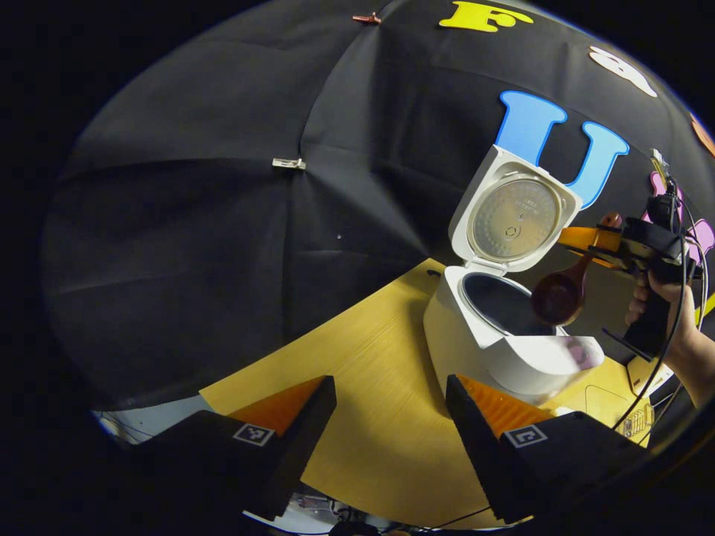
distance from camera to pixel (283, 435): 2.9 inches
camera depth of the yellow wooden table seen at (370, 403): 11.0 inches
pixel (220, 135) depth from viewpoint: 15.9 inches
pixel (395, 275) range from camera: 33.7 inches
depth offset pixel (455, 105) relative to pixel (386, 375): 3.9 inches
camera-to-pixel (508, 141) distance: 16.0 inches
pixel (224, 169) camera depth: 18.0 inches
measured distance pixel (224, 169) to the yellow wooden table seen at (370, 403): 23.9 inches
